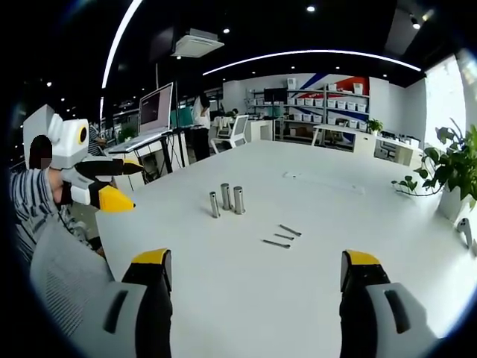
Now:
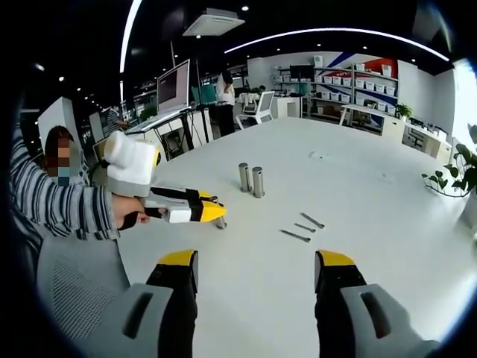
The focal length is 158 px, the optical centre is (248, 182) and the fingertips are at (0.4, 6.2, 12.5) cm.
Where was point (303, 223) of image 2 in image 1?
[282, 233]
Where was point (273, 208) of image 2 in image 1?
[254, 222]
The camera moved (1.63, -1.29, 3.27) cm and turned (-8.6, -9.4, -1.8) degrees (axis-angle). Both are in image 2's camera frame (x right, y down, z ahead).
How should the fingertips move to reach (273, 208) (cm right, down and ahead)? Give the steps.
Same point in image 1: (254, 222)
Lens distortion: small
Corrected for the turn = (254, 222) rotated by (8.6, 9.4, 1.8) degrees = (279, 199)
Shift in y = 199 − 208 = -9 px, too small to triangulate
Depth by eye ≈ 30.5 cm
Right of the camera ≈ 5.1 cm
Down from the camera ≈ 5.1 cm
Offset = (right, down, depth) − fingertips = (5.1, 5.1, 30.5) − (0.4, 6.2, 12.5) = (4.7, -1.1, 18.0) cm
Between the fingers? no
